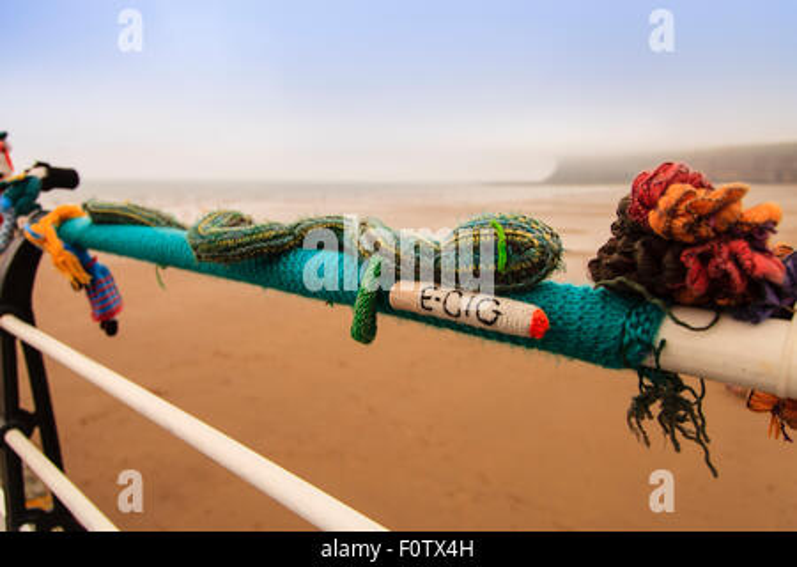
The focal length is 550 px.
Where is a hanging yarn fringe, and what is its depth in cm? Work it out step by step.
Location: (670, 408)
Edge pixels: (638, 369), (718, 475)
Span in the image = sqrt((718 - 638)^2 + (475 - 369)^2) = 133 px
Real span: about 14.2 cm
Depth = focal length * real span / span in the image = 550 * 14.2 / 133 = 58.7 cm
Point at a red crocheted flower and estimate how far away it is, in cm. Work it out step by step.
Location: (727, 271)
Edge pixels: (688, 275), (781, 264)
Span in the image = sqrt((781 - 688)^2 + (275 - 264)^2) = 94 px
Real span: about 8.7 cm
Depth = focal length * real span / span in the image = 550 * 8.7 / 94 = 50.9 cm
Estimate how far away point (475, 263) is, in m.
0.621
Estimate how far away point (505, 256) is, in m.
0.600
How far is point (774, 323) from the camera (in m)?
0.492
